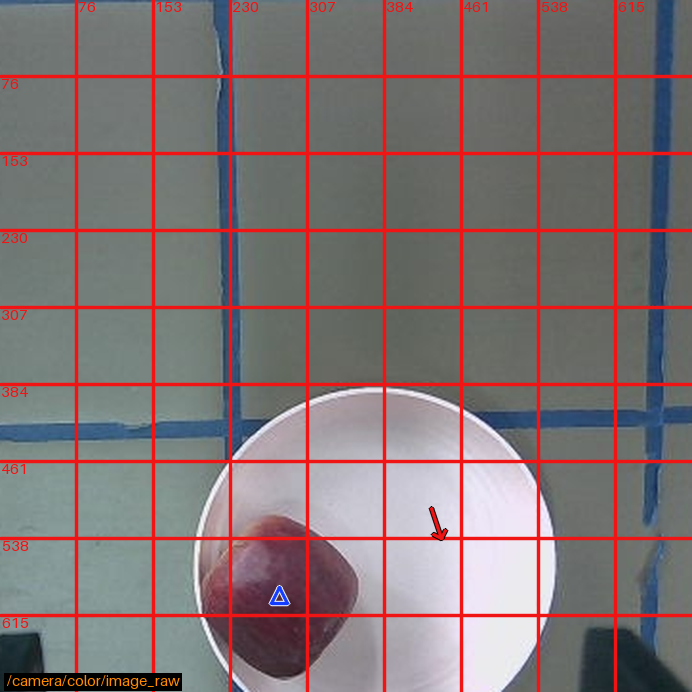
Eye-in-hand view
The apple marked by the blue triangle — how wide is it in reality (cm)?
7.0
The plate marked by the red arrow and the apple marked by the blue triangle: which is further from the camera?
plate
